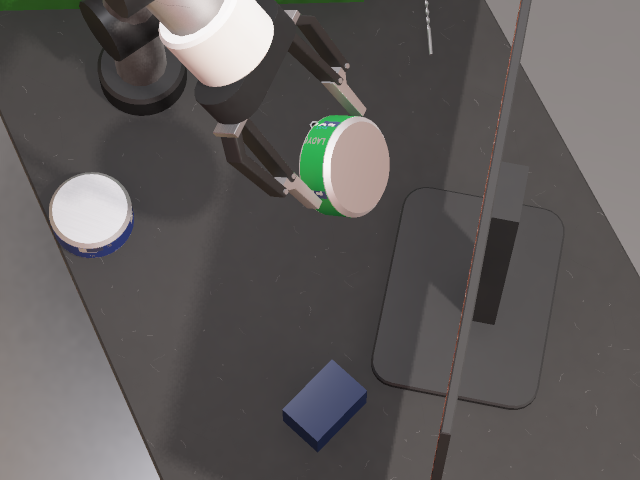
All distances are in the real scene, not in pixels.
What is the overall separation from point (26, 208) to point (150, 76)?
0.839 m

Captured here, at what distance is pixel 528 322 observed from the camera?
6.407 ft

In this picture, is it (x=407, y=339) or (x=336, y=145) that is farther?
(x=407, y=339)

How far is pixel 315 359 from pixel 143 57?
35.4 cm

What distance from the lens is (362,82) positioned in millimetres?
2066

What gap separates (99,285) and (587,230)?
506 millimetres

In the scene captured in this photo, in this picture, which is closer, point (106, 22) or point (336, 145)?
point (336, 145)

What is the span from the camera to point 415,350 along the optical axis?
1942mm

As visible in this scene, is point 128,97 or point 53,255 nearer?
point 128,97

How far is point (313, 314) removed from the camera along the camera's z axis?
1967 millimetres

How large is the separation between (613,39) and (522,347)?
107.2 centimetres

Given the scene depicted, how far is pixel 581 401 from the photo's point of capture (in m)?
1.932

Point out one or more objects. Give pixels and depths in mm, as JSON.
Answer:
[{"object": "monitor", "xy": [441, 284], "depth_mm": 1969}]

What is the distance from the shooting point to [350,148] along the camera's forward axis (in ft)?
5.275

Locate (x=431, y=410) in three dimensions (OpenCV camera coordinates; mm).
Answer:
(111, 170, 1929)

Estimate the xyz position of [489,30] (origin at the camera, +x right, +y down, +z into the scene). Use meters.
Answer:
(0.183, -0.226, 2.089)

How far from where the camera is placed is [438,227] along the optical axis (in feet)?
6.536

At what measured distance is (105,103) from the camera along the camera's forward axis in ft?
6.751
